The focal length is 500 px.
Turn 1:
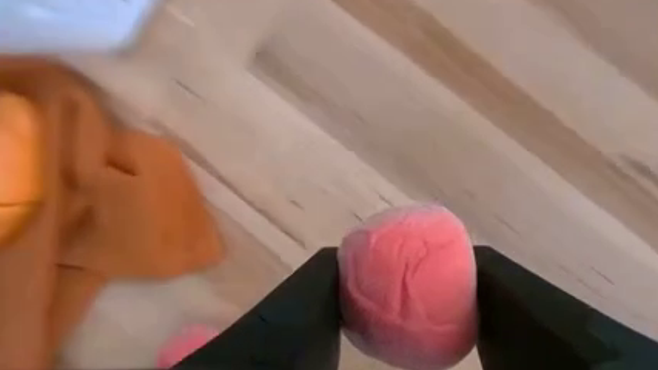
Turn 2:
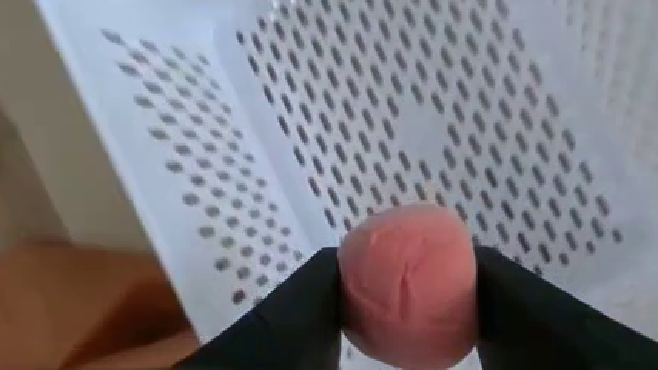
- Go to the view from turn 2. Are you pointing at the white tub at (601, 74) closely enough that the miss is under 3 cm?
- no
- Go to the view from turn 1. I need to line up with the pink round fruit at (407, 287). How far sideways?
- About 0.3 cm left, I think.
